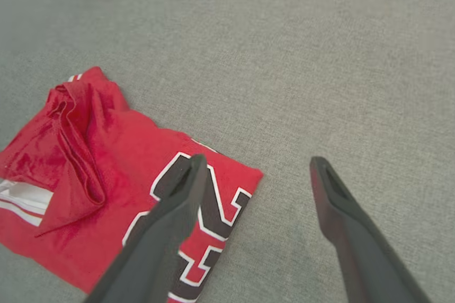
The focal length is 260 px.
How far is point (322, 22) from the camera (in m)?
0.278
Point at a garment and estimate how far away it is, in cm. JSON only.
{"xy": [87, 166], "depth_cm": 22.3}
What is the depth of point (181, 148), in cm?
23.0
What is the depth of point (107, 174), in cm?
23.2
